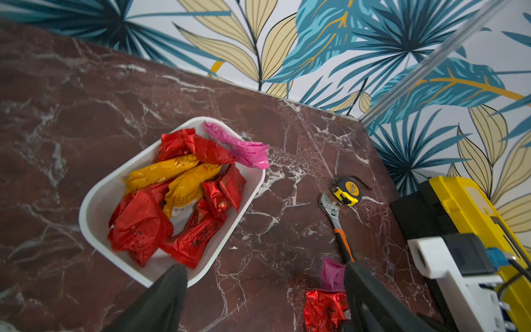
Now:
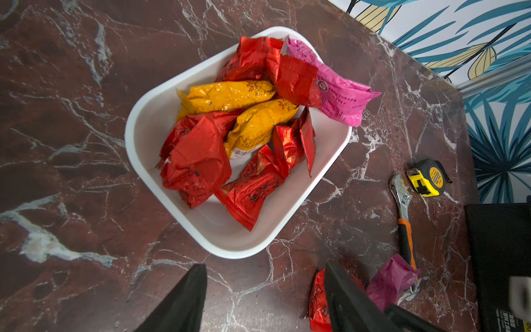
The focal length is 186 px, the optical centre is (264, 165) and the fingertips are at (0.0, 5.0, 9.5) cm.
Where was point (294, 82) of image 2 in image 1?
[205, 152]
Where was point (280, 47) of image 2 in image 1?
[194, 132]
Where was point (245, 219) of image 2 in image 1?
[189, 261]
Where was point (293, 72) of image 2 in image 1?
[203, 146]
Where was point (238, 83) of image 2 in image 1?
[168, 161]
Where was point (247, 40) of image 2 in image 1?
[166, 135]
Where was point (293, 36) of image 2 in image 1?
[208, 121]
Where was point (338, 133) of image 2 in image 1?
[257, 176]
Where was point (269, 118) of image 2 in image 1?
[195, 179]
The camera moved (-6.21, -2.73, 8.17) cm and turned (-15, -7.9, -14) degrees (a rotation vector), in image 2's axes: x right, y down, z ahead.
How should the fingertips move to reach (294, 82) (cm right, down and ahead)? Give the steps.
Same point in image 1: (205, 152)
Lens distortion: small
With the camera's turn undone = (205, 152) rotated by (15, 7.9, 14) degrees = (240, 91)
Disparity in x = 240 - 294 = -54 px
Pixels from centre = 240 - 264 = -24 px
Depth = (focal length · move right - pixels from centre · move ahead) / disparity = (186 · (-6.21) - (-24) · 8.17) / (-54) = (-1155.06 - (-196.08)) / (-54) = -958.98 / (-54) = 17.8 cm
Right of the camera ≈ 2.9 cm
Down from the camera ≈ -7.5 cm
From the fingertips = (right, down, depth) - fingertips = (2.9, -7.5, 17.8) - (0.0, 5.0, 9.5) = (2.9, -12.5, 8.3) cm
Between the fingers? no
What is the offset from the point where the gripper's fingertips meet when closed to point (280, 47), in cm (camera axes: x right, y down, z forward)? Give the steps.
Same point in image 1: (194, 132)
Lens distortion: small
With the camera's turn undone = (194, 132) rotated by (15, 7.9, 14) degrees = (233, 67)
Disparity in x = 233 - 280 = -47 px
Pixels from centre = 233 - 264 = -31 px
Depth = (focal length · move right - pixels from centre · move ahead) / disparity = (186 · (-6.21) - (-31) · 8.17) / (-47) = (-1155.06 - (-253.27)) / (-47) = -901.79 / (-47) = 19.2 cm
Right of the camera ≈ 1.6 cm
Down from the camera ≈ -11.3 cm
From the fingertips = (right, down, depth) - fingertips = (1.6, -11.3, 19.2) - (0.0, 5.0, 9.5) = (1.6, -16.3, 9.7) cm
Between the fingers? no
